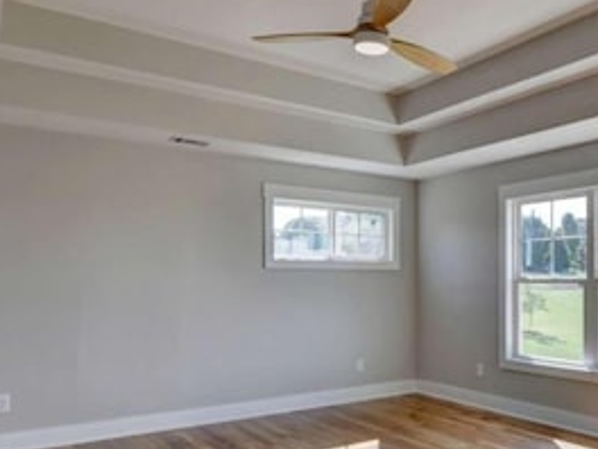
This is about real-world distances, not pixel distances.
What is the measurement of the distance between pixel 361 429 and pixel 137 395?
1.83 metres

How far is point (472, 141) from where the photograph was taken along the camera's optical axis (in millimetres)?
5105

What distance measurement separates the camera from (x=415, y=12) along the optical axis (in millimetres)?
3714

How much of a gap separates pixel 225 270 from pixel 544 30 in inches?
130

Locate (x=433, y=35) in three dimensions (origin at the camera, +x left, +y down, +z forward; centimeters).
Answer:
(-91, -123, 401)

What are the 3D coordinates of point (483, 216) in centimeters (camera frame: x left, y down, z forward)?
(-181, -8, 573)

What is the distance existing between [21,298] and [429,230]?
12.2 feet

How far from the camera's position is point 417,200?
6.63m

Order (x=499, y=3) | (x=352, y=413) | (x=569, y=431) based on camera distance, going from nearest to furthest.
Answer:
1. (x=499, y=3)
2. (x=569, y=431)
3. (x=352, y=413)

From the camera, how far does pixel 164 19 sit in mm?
4124

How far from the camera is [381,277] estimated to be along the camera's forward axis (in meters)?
6.41

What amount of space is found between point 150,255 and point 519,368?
331 centimetres

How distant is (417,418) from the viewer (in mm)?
5277

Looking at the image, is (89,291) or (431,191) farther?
(431,191)

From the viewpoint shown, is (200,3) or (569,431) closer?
(200,3)

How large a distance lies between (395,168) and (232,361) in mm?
2365

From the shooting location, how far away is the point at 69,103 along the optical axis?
4576mm

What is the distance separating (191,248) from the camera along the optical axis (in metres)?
5.51

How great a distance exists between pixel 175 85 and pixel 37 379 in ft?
7.83

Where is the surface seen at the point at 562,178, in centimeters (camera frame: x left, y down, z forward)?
(-223, -40, 486)

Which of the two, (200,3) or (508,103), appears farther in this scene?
(508,103)

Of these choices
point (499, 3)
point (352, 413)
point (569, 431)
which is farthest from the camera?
point (352, 413)

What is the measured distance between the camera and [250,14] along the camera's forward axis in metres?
3.92
